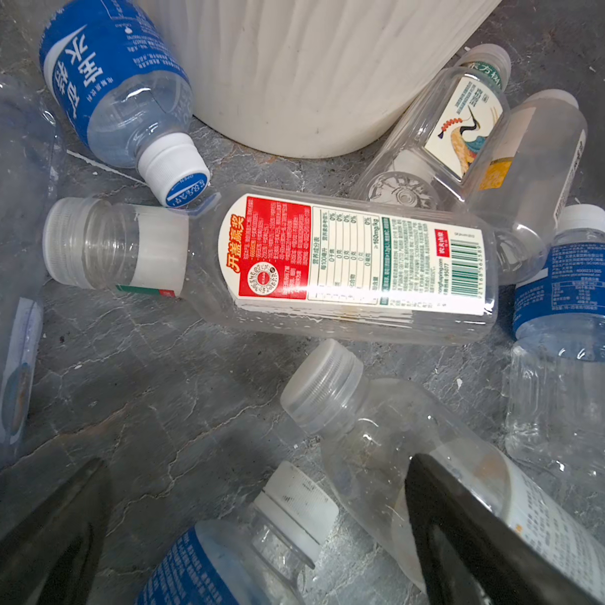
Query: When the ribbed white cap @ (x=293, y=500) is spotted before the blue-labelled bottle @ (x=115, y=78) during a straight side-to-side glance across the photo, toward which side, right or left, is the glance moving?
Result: Left
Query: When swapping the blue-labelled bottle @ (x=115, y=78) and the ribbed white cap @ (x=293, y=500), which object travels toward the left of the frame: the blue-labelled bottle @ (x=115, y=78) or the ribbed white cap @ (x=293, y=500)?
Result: The ribbed white cap
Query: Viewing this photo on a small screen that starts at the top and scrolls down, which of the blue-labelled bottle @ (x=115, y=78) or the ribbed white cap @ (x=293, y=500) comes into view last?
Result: The ribbed white cap
